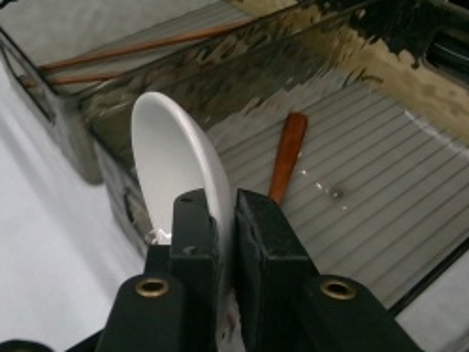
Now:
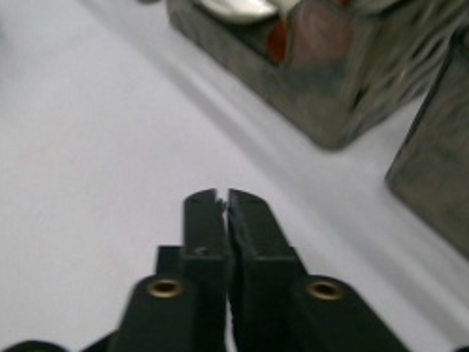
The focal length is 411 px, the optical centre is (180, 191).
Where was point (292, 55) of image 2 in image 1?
[228, 336]
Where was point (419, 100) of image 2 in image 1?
hidden
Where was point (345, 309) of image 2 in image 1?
on the gripper
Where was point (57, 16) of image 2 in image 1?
out of view
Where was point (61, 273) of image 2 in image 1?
out of view
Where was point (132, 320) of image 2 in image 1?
on the gripper
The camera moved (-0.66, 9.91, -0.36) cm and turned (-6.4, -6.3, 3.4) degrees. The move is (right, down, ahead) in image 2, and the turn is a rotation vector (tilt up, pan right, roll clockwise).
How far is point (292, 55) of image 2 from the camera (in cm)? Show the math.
In image 1: (228, 336)
Lens distortion: small
With the camera's turn undone = (228, 336) rotated by (6.4, 6.3, -3.4) degrees = (279, 284)
Shift in y = 284 - 55 = 229 px
Pixels from centre = 284 - 191 = 93 px
Depth = (focal length · move down - pixels from centre · move ahead) / shift = (411 · 9.91 - 93 · (-0.36)) / 229 = (4073.01 - (-33.48)) / 229 = 4106.49 / 229 = 17.9 cm
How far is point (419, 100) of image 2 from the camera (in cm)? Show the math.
In image 1: hidden, so can't triangulate
Depth ≈ 20.8 cm
